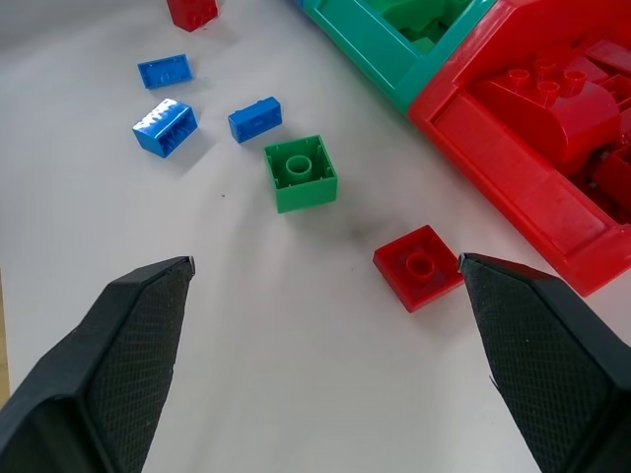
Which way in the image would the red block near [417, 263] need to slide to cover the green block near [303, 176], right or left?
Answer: left
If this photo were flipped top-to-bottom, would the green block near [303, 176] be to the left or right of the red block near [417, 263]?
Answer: left
